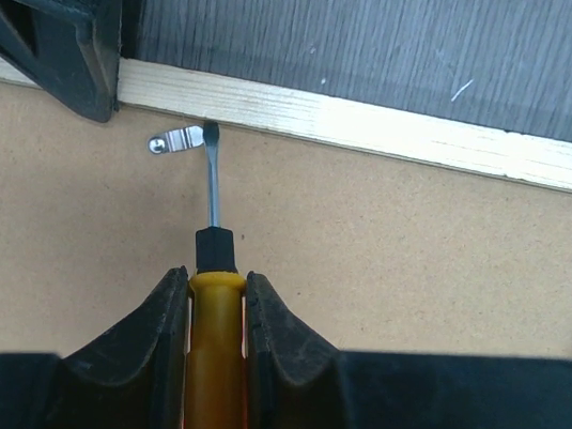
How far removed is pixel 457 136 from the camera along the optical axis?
0.167 meters

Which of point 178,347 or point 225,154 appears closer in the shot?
point 178,347

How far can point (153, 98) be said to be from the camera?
0.159m

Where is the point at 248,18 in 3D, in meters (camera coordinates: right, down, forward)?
(-0.014, -0.072, 0.171)

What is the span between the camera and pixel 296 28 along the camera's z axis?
173 millimetres

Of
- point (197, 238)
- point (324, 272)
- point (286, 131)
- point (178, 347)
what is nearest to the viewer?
point (178, 347)

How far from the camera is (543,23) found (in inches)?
6.96

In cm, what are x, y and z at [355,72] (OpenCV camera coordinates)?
(2.5, -5.3, 17.8)

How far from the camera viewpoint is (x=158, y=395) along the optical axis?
7.0 cm

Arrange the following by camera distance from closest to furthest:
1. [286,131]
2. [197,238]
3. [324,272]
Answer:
[197,238], [286,131], [324,272]

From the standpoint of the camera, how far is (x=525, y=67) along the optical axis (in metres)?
0.180

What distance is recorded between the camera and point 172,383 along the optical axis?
8.5 centimetres

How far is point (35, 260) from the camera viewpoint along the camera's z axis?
0.589ft

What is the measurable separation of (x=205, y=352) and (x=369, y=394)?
8.9 cm

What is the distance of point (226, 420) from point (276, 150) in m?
0.100

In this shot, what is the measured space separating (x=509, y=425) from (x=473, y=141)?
0.148 meters

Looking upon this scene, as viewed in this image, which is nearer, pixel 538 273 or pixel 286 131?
pixel 286 131

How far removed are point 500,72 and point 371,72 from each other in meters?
0.046

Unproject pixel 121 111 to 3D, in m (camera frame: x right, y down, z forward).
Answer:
(-0.062, -0.039, 0.168)

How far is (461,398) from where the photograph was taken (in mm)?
34

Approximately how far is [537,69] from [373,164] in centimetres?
6.7

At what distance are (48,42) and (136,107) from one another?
50mm
